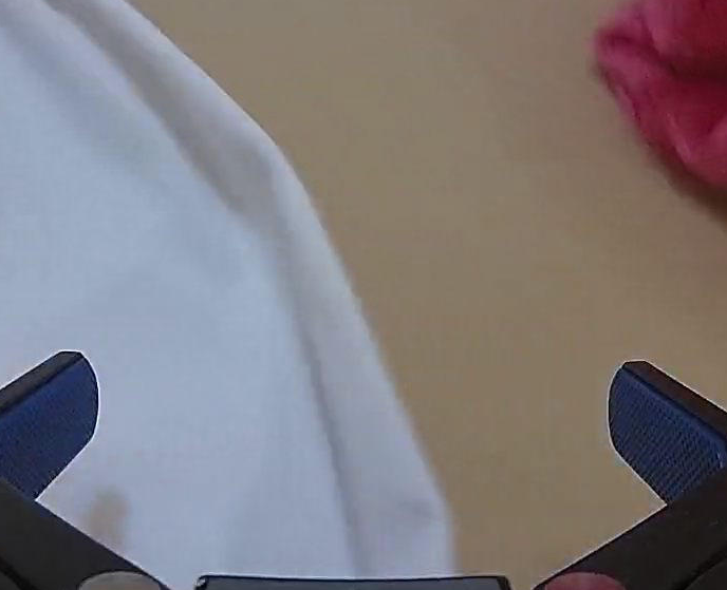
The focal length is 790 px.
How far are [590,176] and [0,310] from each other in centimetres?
23.8

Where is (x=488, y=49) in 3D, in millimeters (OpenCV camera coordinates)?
(63, -122, 380)

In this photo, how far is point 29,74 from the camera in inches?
9.20

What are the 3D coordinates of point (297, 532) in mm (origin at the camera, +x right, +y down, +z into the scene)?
(-15, 56, 179)

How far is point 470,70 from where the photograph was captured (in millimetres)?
362

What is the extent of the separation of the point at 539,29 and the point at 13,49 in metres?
0.285

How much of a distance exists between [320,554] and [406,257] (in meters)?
0.118

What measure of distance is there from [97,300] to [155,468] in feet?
0.168

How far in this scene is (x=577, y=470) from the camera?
0.222m

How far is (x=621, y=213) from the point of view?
31.1 cm

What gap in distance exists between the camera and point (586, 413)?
0.778 feet

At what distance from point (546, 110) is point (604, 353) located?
0.468 feet

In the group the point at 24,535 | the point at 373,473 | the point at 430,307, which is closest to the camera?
the point at 24,535

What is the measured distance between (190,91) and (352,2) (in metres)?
0.178

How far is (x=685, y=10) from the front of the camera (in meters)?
0.307

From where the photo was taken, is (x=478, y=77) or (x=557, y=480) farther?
(x=478, y=77)

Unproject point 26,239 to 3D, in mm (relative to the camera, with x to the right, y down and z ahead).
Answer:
(-93, -14, 206)

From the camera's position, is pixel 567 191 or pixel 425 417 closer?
pixel 425 417

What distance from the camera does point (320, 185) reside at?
281 millimetres

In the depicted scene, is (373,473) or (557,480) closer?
(373,473)

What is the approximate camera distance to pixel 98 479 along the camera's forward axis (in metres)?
0.173

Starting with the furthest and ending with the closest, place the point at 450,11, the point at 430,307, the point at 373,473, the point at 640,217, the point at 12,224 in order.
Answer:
the point at 450,11, the point at 640,217, the point at 430,307, the point at 12,224, the point at 373,473

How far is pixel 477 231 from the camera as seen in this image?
28.3 centimetres
